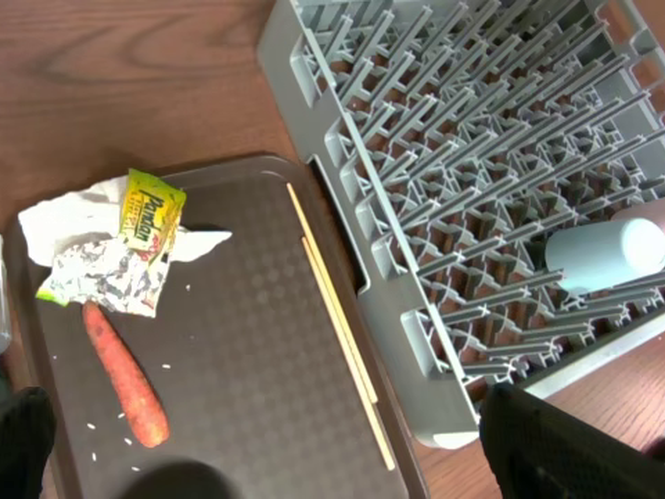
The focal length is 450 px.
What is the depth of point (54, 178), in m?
0.429
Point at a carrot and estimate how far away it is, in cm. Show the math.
Pixel: (146, 416)
Edge pixels: (89, 303), (159, 443)
Apparent size = √((159 − 89)² + (443 − 303)²) = 157 px
Physical size ≈ 13.1 cm
Distance = focal length × physical size / apparent size = 450 × 13.1 / 157 = 37.5 cm
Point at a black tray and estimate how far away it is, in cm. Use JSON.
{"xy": [256, 392], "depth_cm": 41.6}
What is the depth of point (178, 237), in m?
0.419
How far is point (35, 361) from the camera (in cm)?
37.6
